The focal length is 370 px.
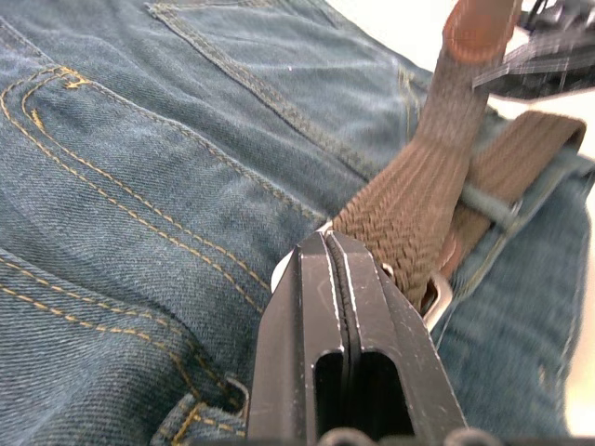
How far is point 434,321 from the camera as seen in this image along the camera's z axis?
94mm

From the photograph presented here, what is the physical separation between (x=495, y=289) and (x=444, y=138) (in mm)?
73

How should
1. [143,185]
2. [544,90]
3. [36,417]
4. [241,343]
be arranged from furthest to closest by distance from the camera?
[544,90]
[143,185]
[241,343]
[36,417]

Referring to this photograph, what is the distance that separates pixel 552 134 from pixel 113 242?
0.22 meters

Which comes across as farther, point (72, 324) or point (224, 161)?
point (224, 161)

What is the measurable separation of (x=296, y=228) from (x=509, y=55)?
155 mm

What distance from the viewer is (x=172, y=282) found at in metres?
0.09

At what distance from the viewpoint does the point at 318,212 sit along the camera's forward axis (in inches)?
5.20

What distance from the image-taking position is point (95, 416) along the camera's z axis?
0.07 meters

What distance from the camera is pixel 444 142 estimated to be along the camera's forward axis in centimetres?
16.3

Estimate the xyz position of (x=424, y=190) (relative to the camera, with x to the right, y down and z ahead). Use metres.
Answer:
(0.043, -0.011, 0.127)

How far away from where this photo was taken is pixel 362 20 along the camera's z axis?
31.5cm

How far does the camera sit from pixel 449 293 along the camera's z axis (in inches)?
3.90

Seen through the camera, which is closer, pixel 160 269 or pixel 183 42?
pixel 160 269

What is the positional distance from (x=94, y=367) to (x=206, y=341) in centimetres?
2.4

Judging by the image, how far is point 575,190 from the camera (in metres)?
0.18

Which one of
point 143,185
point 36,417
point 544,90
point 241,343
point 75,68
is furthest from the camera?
point 544,90

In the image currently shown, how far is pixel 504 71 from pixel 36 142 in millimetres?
204

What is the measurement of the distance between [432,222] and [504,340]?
4.1 centimetres

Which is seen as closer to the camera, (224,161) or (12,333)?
(12,333)

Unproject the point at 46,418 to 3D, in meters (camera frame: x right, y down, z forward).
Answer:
(-0.049, 0.038, 0.070)

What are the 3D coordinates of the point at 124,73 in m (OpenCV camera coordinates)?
(-0.075, -0.063, 0.155)

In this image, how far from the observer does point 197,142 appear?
0.442ft
